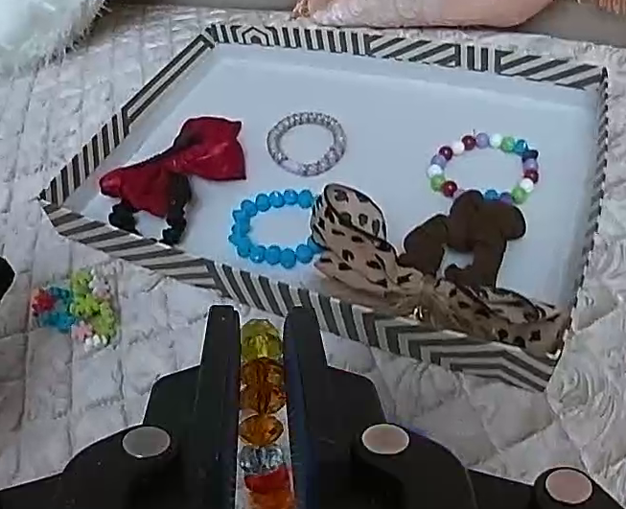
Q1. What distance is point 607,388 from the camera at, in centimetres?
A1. 25.6 cm

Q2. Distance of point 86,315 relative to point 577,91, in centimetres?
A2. 35.0 cm

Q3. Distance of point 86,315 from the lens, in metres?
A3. 0.323 m

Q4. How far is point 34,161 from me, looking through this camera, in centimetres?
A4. 46.2 cm

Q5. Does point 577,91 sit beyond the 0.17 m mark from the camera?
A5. yep

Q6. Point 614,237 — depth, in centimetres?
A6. 31.2 cm

